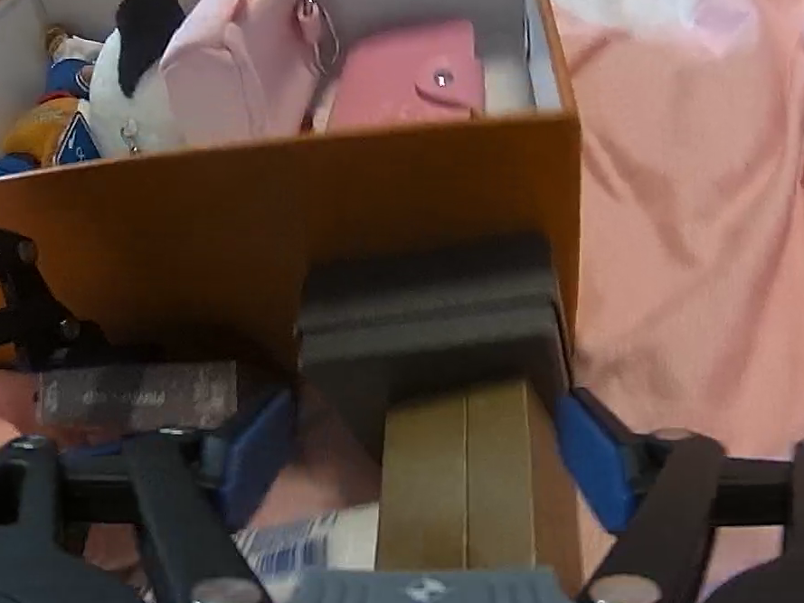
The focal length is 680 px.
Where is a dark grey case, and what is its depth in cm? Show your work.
Pixel: (429, 343)
Opposite edges: (301, 367), (564, 323)
Size in the image = √((564 − 301)² + (367 − 323)²) = 267 px
Actual size ≈ 7.2 cm
Depth = focal length × actual size / size in the image = 680 × 7.2 / 267 = 18.3 cm
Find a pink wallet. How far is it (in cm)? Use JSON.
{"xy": [411, 81], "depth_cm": 33.5}
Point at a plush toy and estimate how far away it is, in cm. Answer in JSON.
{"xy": [132, 74], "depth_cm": 29.1}
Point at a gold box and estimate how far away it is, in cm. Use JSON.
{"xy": [465, 475], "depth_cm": 17.0}
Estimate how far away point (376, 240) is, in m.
0.193
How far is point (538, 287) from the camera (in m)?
0.181
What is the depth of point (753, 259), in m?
0.245
